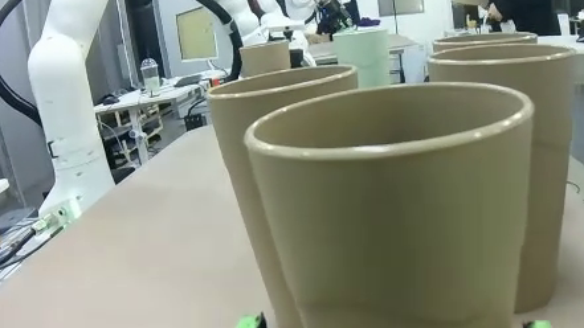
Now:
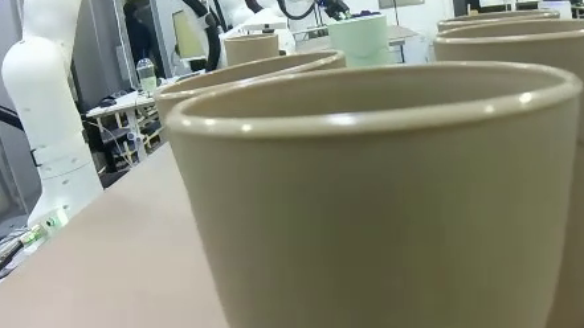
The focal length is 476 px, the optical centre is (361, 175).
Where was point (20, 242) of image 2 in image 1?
[33, 230]
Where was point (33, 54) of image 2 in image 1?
[58, 51]
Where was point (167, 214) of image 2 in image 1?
[183, 205]
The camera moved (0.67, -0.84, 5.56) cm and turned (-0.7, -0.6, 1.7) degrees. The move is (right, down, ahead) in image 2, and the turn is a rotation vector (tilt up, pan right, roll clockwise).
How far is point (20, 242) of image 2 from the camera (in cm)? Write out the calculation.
In image 1: (33, 230)
Lens distortion: too large to triangulate
Depth ≈ 69.5 cm
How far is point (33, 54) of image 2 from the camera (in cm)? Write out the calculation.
In image 1: (58, 51)
Lens distortion: too large to triangulate
Depth ≈ 63.1 cm
